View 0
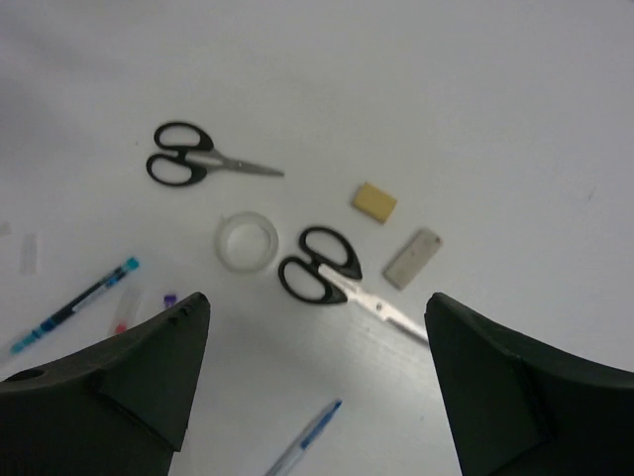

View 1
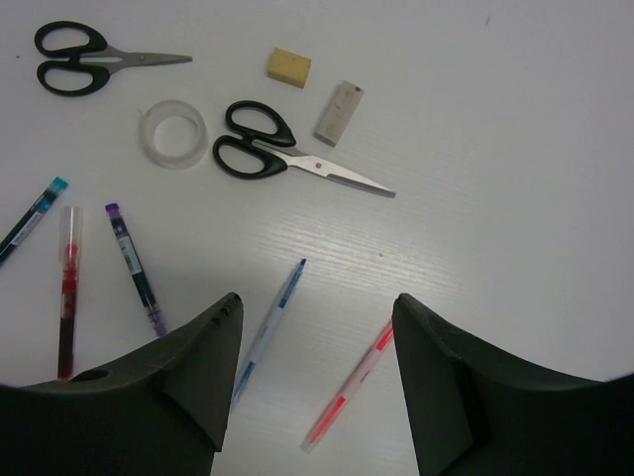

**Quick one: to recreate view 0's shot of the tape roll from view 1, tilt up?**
Yes

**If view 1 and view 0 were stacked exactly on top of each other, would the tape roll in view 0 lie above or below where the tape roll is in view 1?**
Below

